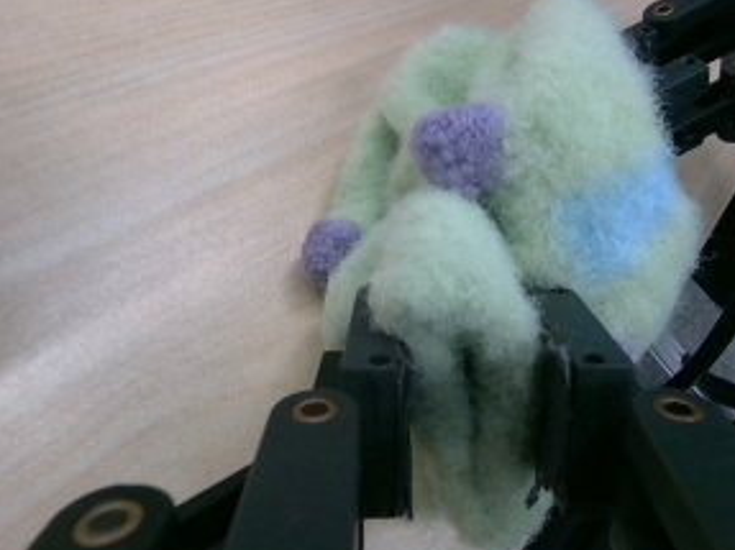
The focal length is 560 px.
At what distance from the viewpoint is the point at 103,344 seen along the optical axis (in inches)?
4.21

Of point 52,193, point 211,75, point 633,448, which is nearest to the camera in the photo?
point 633,448

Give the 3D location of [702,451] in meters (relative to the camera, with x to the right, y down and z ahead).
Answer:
(0.036, 0.019, 0.057)

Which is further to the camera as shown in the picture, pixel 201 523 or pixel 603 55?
pixel 603 55

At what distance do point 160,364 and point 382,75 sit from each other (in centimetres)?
10.9

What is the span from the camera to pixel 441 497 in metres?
0.092

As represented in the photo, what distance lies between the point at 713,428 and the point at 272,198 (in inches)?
4.10

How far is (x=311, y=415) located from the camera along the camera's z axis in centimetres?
7.1

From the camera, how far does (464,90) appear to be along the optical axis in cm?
11.1

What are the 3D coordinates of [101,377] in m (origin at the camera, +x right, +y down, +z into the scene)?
(-0.048, 0.019, 0.105)

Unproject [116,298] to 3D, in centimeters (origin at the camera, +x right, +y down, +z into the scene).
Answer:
(-4.8, 0.4, 11.1)

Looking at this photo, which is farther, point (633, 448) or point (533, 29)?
point (533, 29)

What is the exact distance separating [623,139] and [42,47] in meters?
0.122

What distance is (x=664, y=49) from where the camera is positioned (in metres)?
0.144

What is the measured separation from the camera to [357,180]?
134mm

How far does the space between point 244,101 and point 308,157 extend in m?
0.021

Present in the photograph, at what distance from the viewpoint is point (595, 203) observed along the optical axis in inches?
3.55

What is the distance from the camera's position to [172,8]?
0.147 m

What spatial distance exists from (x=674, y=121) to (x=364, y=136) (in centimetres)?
7.5

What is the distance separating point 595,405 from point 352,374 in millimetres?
32

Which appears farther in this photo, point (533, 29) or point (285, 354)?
point (285, 354)

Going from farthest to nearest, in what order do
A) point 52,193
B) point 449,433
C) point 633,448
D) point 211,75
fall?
point 211,75 > point 52,193 > point 449,433 > point 633,448

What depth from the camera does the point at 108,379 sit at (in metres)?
0.105
